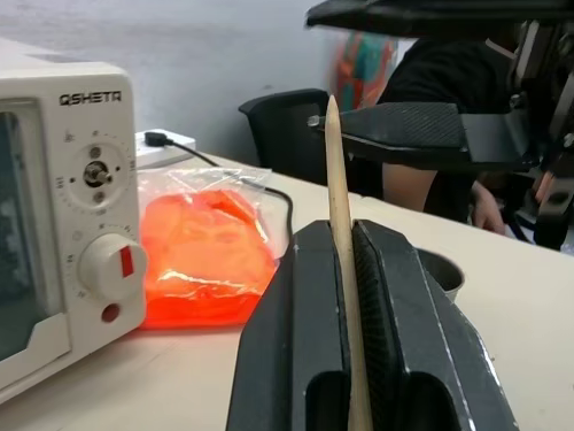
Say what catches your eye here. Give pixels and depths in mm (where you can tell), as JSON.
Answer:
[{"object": "orange plastic bag", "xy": [203, 259], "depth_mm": 379}, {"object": "wooden skewer", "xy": [351, 310]}, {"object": "steel cup", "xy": [442, 271], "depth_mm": 315}]

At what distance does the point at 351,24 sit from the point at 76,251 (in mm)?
199

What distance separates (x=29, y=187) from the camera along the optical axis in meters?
0.226

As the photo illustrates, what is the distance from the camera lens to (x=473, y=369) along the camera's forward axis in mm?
60

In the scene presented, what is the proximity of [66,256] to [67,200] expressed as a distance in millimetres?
32

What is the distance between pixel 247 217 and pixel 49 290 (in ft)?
0.752

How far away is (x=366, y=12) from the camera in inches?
4.68

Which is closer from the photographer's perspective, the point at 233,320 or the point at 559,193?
the point at 559,193

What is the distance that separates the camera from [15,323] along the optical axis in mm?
243

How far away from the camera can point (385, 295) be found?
0.069 m

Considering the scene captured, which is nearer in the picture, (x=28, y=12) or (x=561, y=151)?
(x=561, y=151)

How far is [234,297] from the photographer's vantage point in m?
0.349

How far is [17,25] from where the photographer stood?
593mm

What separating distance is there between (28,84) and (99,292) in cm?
11.8

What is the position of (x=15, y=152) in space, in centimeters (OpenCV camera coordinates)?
(-13.1, -3.1, 22.0)

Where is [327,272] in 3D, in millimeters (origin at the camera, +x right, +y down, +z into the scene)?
(7, 9, 73)

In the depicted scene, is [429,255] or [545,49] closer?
[545,49]

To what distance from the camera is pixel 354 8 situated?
119mm
